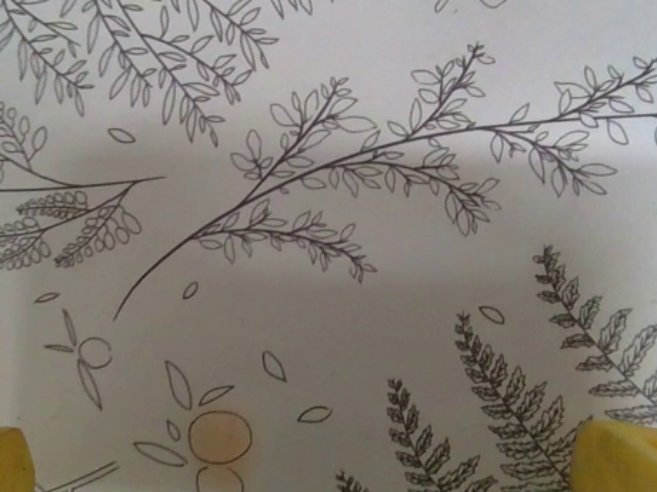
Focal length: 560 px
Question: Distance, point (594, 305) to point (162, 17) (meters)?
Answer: 0.100

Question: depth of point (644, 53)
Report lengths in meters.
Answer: 0.105

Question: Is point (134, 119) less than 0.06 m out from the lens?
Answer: Nope

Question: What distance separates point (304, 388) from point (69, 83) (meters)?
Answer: 0.077

